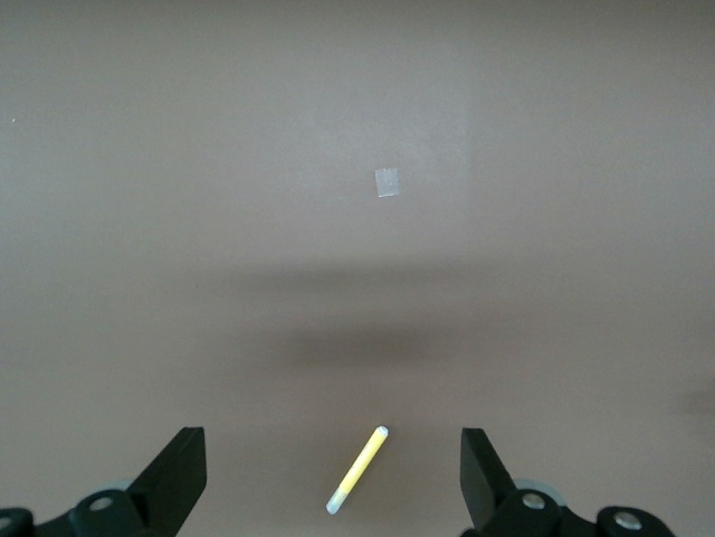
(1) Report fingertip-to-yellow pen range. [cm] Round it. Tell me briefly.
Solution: 41 cm in a straight line.
